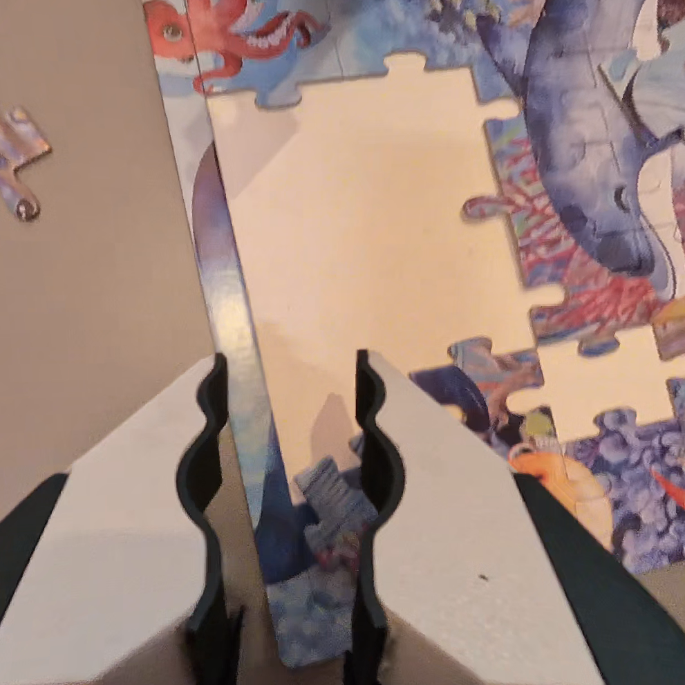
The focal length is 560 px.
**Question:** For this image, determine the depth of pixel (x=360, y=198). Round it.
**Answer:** approximately 20 centimeters

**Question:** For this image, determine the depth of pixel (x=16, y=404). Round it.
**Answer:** approximately 16 centimeters

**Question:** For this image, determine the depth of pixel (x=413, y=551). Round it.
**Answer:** approximately 8 centimeters

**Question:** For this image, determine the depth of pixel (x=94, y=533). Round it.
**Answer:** approximately 8 centimeters

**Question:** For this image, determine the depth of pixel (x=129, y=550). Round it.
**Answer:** approximately 7 centimeters

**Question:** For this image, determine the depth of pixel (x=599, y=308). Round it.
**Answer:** approximately 21 centimeters

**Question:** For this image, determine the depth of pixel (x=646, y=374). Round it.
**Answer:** approximately 21 centimeters

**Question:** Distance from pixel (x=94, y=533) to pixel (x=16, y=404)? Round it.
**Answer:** approximately 10 centimeters

